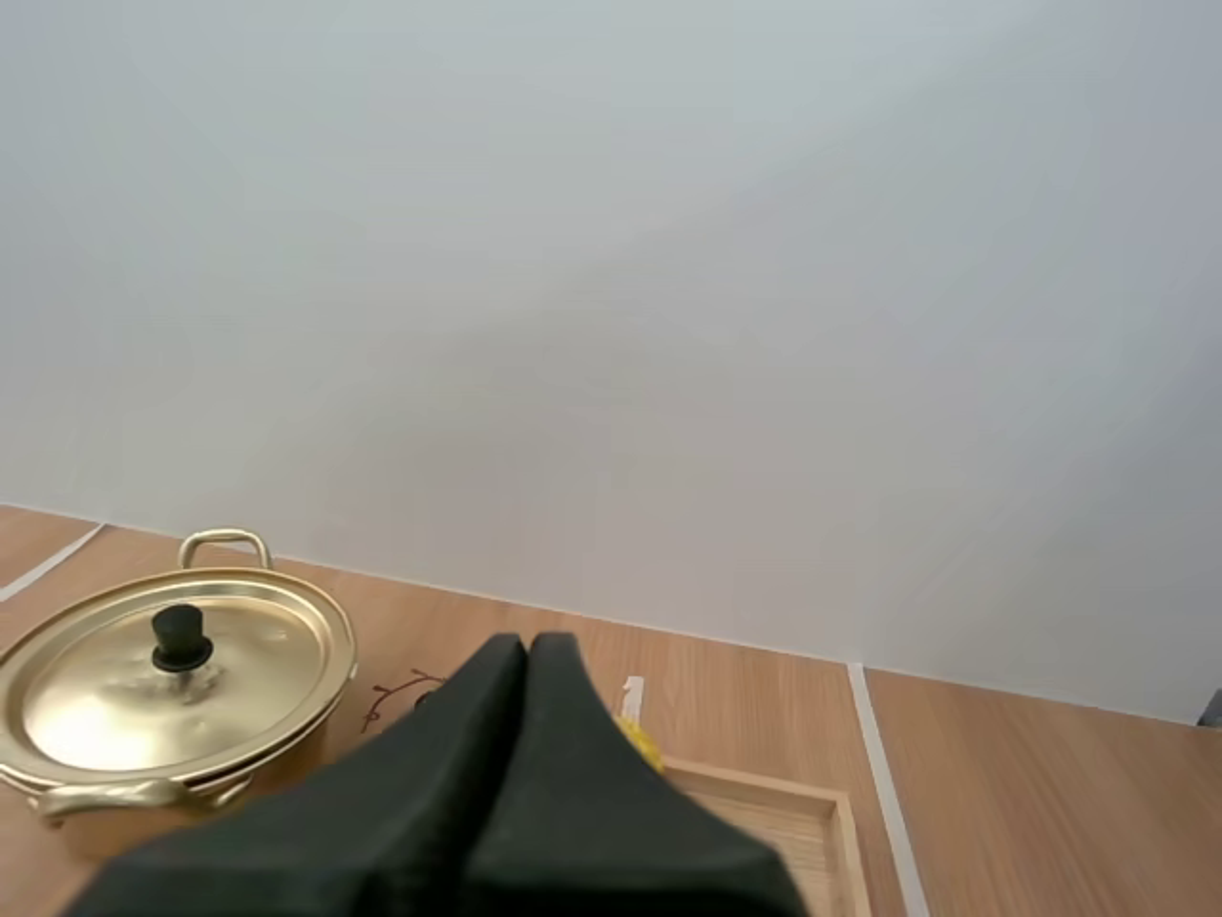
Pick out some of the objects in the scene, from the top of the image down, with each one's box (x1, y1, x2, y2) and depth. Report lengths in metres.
gold metal pot: [0, 529, 357, 856]; 0.347 m
wooden tray: [664, 758, 871, 917]; 0.412 m

